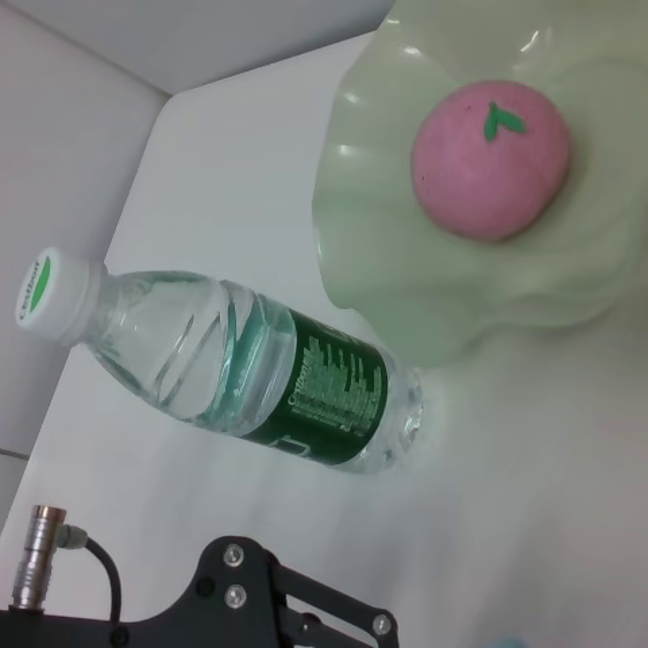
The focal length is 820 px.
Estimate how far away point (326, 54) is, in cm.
55.6
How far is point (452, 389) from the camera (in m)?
0.367
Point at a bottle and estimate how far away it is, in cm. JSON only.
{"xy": [236, 365], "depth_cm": 31.3}
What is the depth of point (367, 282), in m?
0.365
